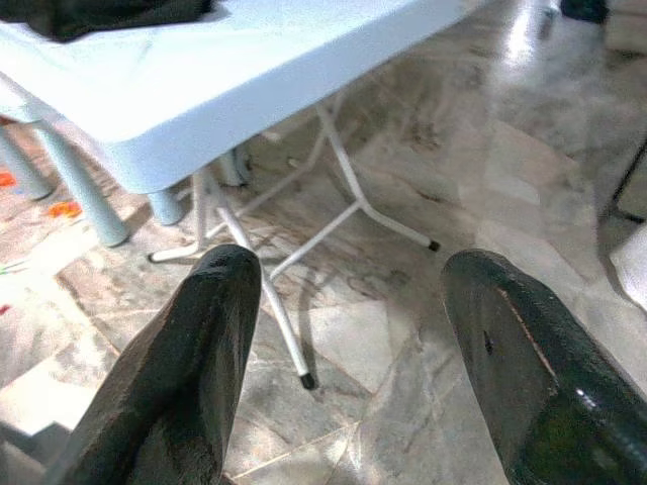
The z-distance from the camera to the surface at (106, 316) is 102.6 cm.
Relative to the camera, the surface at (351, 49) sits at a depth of 32.4 cm.
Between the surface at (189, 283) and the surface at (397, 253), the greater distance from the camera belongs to the surface at (397, 253).
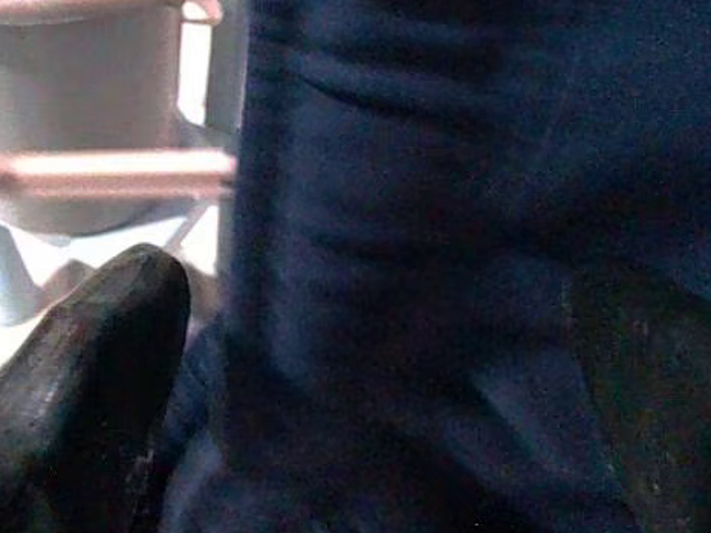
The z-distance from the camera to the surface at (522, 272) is 10.3 cm.
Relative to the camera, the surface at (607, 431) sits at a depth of 9.2 cm.
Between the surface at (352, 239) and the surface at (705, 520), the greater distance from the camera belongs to the surface at (352, 239).
